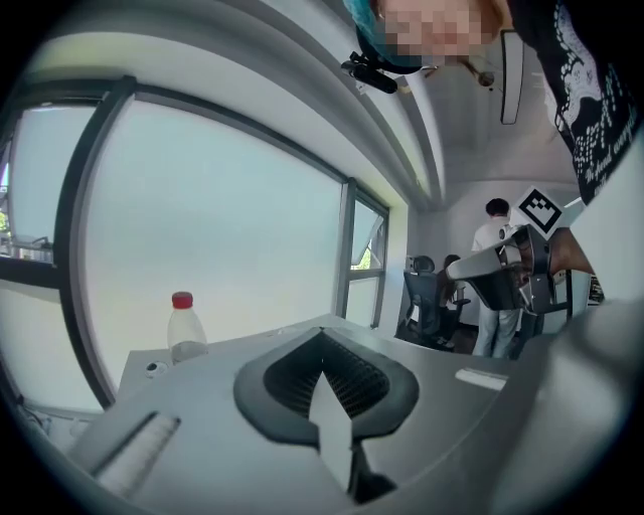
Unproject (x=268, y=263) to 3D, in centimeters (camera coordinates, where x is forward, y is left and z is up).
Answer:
(86.3, 31.2, -4.1)

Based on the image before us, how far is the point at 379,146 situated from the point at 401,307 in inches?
72.75

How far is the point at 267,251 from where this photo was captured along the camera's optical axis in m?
0.853

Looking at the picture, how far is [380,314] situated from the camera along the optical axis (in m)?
1.913

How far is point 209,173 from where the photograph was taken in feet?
1.913

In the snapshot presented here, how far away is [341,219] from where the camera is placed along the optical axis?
4.322 ft

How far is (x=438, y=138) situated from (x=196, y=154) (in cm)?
152.3

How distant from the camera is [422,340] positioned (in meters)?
1.355

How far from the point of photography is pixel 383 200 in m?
1.707

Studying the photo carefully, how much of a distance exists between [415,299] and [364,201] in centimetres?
118.0

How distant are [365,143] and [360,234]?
1.077m

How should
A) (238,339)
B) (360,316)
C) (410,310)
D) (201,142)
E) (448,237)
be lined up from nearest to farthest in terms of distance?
(238,339)
(201,142)
(410,310)
(360,316)
(448,237)

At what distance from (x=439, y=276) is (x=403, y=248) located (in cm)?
65.2

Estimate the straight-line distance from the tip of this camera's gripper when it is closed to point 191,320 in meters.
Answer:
0.221

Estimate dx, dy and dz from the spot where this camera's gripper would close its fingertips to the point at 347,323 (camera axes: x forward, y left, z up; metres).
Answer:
(0.534, -0.110, -0.250)

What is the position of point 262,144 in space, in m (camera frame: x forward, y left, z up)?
(0.752, 0.352, 0.668)

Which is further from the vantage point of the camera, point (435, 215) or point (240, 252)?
point (435, 215)

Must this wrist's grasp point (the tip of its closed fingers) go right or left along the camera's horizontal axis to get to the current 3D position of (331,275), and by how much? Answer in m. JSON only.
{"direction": "right", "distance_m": 0.081}

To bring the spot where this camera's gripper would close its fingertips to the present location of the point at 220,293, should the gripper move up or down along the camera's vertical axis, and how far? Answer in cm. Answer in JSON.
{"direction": "down", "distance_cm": 13.4}

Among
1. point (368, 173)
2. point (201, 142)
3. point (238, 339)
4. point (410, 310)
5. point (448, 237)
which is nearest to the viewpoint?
point (238, 339)

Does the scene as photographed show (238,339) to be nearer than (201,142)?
Yes

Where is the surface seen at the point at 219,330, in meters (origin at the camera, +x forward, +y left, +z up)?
(0.665, 0.532, -0.392)

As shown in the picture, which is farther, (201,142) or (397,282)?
(397,282)

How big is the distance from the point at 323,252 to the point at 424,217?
222.2 cm

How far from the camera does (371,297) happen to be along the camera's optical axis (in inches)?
75.05

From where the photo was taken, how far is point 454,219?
1.997 meters

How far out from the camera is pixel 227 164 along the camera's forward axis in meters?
0.638
